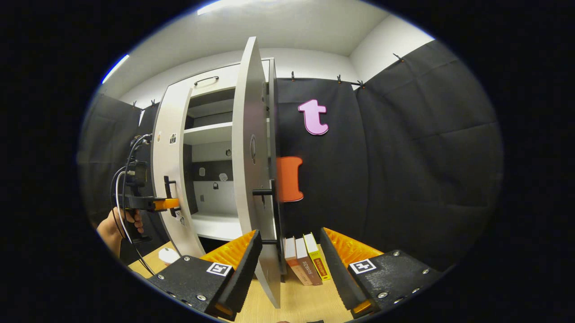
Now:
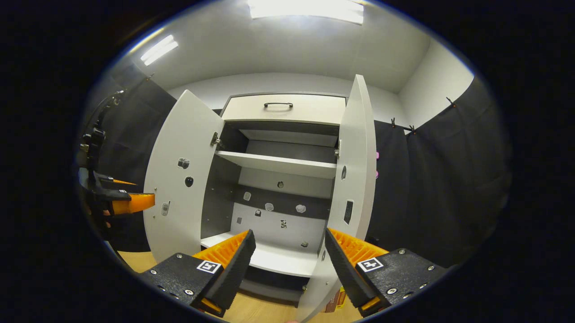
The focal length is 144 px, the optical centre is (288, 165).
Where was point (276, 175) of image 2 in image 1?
[223, 145]
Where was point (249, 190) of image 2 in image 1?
[202, 166]
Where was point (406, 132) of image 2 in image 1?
[354, 86]
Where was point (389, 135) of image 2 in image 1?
[335, 91]
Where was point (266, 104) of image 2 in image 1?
[196, 82]
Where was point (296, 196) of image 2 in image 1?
hidden
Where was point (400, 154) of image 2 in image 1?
[349, 108]
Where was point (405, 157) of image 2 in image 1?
[355, 109]
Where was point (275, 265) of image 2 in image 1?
[240, 233]
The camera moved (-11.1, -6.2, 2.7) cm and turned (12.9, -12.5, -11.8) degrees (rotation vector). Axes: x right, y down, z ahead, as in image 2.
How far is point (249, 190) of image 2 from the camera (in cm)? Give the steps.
Same point in image 1: (202, 166)
Lens distortion: too large to triangulate
Depth ≈ 75.5 cm
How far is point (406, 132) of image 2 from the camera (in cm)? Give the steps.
Same point in image 1: (354, 86)
Lens distortion: too large to triangulate
Depth ≈ 83.8 cm
